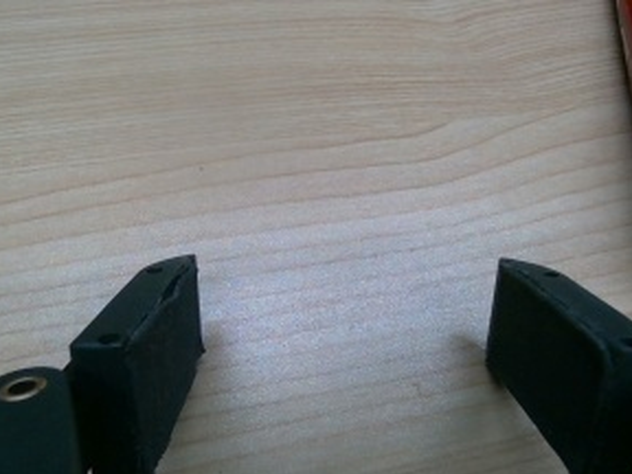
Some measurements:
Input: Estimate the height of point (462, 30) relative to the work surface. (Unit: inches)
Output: Approximately 0.0 inches.
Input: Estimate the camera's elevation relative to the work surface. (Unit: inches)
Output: Approximately 4.1 inches.
